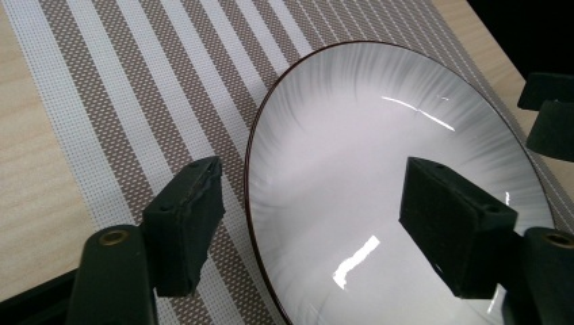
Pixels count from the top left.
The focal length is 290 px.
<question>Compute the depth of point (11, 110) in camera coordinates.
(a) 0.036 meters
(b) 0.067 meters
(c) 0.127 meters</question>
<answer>c</answer>
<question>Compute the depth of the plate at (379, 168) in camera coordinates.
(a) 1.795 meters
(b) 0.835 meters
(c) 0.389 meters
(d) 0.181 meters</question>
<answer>d</answer>
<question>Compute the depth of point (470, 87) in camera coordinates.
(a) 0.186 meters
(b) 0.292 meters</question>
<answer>a</answer>
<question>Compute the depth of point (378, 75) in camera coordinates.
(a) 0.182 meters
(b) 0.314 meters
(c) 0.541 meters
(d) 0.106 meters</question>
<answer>a</answer>
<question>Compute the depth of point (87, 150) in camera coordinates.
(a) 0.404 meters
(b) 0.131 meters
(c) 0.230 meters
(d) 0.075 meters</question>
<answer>b</answer>
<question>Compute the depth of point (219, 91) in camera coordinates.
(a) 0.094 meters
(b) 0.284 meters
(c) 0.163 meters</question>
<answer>c</answer>
